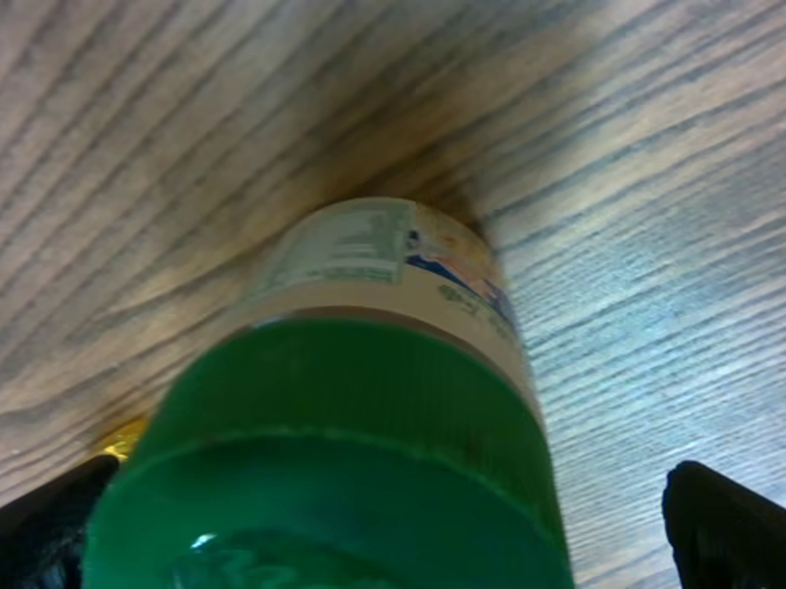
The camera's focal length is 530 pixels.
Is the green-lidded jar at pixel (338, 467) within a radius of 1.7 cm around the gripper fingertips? No.
